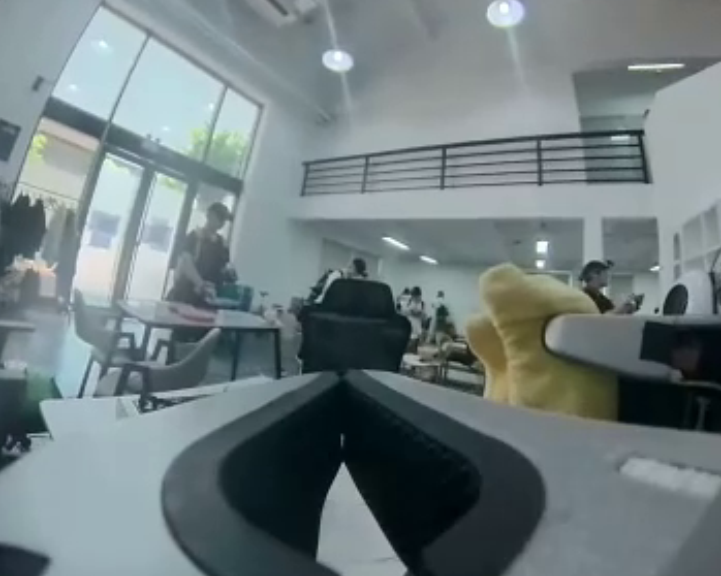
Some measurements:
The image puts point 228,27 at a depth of 11.8 feet.
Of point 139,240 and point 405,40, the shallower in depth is point 139,240.
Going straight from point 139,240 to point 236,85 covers 10.3 feet.
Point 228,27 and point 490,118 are 14.7 feet apart.
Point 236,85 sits 14.7 feet from the camera.
